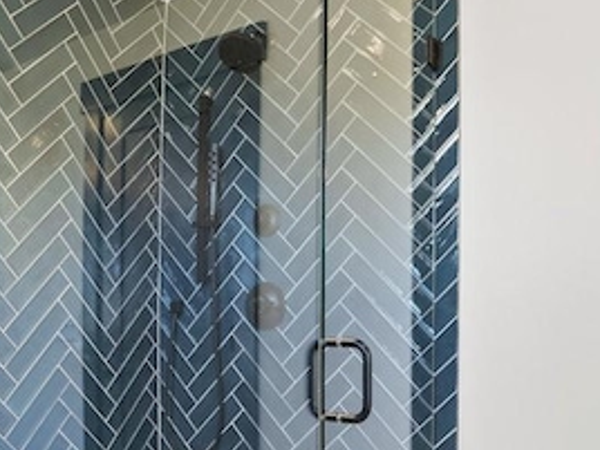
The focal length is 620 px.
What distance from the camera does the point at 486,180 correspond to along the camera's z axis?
2064 mm

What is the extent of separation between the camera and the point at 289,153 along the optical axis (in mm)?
1973

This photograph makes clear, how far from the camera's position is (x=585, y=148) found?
1940mm

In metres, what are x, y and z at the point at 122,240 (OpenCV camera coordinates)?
(-0.68, 0.07, 2.29)

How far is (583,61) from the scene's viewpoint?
198 cm

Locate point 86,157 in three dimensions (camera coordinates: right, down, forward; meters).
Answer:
(-0.77, -0.23, 2.21)

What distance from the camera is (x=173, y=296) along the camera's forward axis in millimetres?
2296

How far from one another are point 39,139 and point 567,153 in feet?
5.38

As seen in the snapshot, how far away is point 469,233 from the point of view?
2061 millimetres

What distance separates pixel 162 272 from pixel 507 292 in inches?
47.7

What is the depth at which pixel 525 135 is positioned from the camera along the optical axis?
2026 millimetres

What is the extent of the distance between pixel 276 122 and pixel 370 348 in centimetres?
77

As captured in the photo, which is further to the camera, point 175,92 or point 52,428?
point 175,92

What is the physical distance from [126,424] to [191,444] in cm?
27

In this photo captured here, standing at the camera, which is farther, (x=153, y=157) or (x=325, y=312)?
(x=153, y=157)

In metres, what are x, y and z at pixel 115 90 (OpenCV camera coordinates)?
(-0.69, -0.48, 2.34)

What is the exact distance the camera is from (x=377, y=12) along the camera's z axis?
2.09 metres

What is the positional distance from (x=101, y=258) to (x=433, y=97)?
1.26 m

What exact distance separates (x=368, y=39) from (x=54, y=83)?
1.04 metres

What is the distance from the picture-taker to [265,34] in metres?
2.13

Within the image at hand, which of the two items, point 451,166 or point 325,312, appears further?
point 451,166
